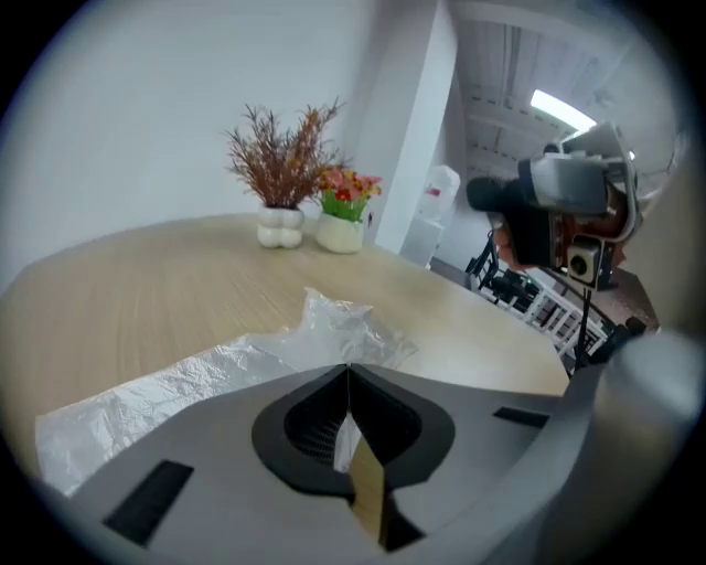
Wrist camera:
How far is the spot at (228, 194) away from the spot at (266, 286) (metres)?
0.48

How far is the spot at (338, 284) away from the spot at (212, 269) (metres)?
0.21

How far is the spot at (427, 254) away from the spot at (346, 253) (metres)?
1.17

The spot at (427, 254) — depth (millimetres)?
1342

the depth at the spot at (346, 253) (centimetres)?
39

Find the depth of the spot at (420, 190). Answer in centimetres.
106

